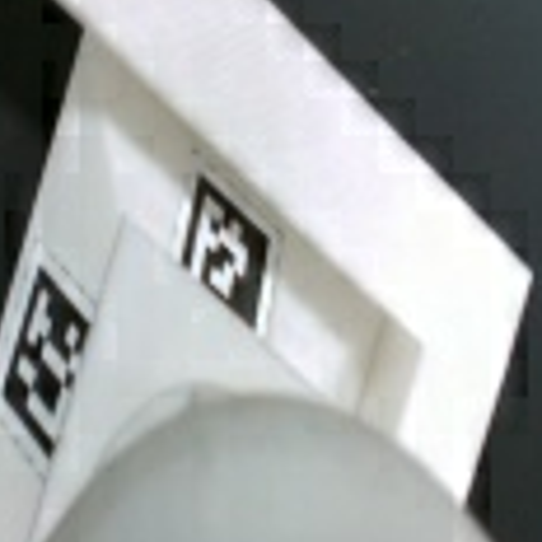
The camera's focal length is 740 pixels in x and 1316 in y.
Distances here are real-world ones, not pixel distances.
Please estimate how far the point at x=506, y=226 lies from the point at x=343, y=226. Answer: They're about 6.4 cm apart.
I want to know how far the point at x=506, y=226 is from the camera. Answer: Its depth is about 20.8 cm.
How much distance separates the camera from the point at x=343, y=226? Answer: Approximately 16.5 cm.
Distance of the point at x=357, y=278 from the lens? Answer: Its depth is about 16.7 cm.
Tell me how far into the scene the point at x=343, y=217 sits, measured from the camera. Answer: Approximately 16.5 cm.
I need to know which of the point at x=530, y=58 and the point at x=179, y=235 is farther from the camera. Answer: the point at x=530, y=58
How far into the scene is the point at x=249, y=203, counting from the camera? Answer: Depth: 17.8 cm.
